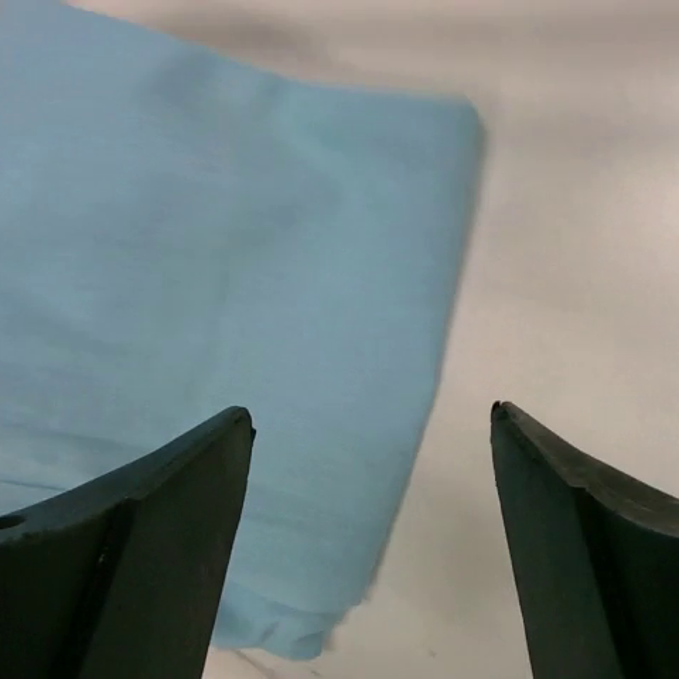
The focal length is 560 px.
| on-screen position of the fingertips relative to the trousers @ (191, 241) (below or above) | Below. |
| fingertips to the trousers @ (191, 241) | 272 mm. |
